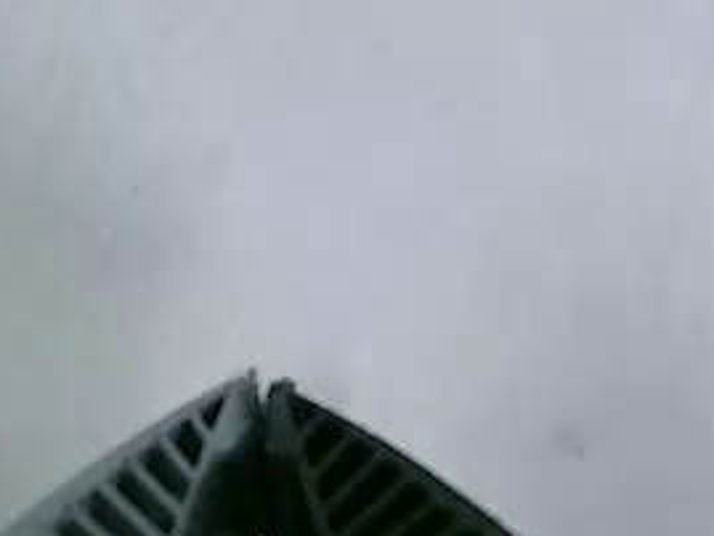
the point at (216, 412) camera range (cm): 12
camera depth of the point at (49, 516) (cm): 10
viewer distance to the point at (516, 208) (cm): 17
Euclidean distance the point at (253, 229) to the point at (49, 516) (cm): 6
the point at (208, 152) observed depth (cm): 16
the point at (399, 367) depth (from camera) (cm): 16
